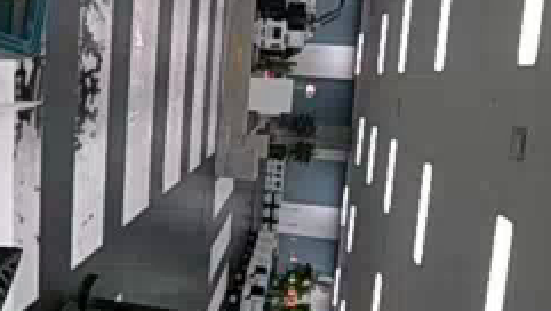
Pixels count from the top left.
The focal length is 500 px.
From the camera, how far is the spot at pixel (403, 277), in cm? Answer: 722.4
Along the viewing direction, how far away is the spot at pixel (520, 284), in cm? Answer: 379.1
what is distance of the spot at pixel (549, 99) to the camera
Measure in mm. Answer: 3572
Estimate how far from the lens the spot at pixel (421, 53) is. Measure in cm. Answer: 731.1
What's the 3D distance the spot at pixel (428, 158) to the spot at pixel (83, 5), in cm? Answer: 515.3
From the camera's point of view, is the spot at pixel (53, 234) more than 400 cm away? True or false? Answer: false
